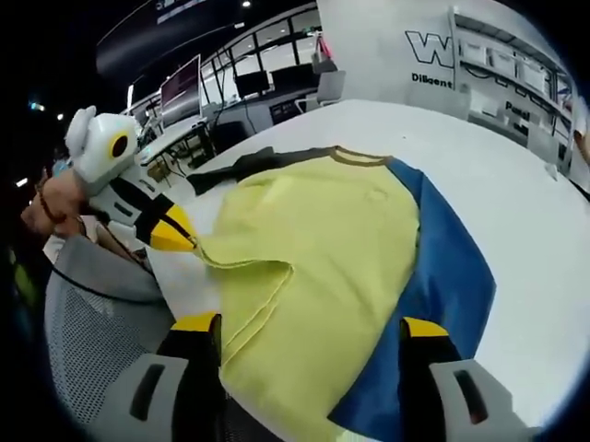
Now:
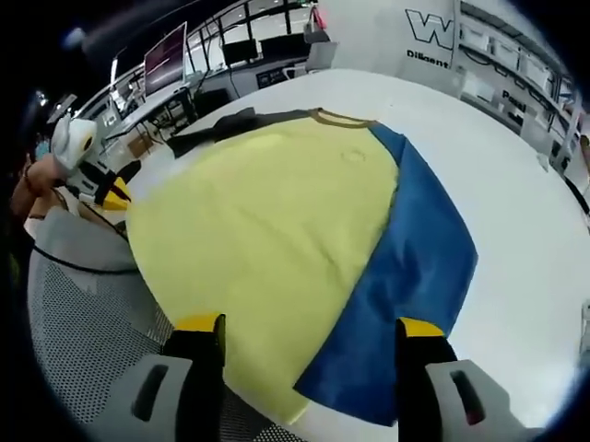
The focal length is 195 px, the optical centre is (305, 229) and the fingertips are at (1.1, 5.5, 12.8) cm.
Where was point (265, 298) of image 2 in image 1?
[300, 338]
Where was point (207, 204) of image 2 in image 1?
[234, 247]
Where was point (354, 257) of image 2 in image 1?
[385, 298]
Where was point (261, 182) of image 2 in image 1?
[286, 226]
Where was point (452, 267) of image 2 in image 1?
[473, 300]
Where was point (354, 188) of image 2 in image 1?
[378, 229]
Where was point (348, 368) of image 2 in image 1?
[379, 398]
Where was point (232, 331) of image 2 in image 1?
[268, 368]
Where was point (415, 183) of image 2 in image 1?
[435, 221]
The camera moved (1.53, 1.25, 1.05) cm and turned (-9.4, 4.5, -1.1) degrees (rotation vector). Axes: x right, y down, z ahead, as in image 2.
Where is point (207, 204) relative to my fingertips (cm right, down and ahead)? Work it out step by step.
Match in image 1: (234, 247)
Lens distortion: too large to triangulate
Depth ~ 22.4 cm
Right of the camera ~ -12.4 cm
Down from the camera ~ -3.2 cm
Offset = (right, down, depth) - fingertips = (-12.4, -3.2, 22.4) - (1.1, 5.5, 12.8) = (-13.5, -8.7, 9.6) cm
If I closed now, would that point be between the fingertips? no
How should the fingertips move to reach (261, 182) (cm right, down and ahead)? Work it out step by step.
Match in image 1: (286, 226)
Lens distortion: too large to triangulate
Depth ~ 23.7 cm
Right of the camera ~ -5.6 cm
Down from the camera ~ -5.9 cm
Offset = (right, down, depth) - fingertips = (-5.6, -5.9, 23.7) - (1.1, 5.5, 12.8) = (-6.7, -11.4, 10.9) cm
If I closed now, would that point be between the fingertips? no
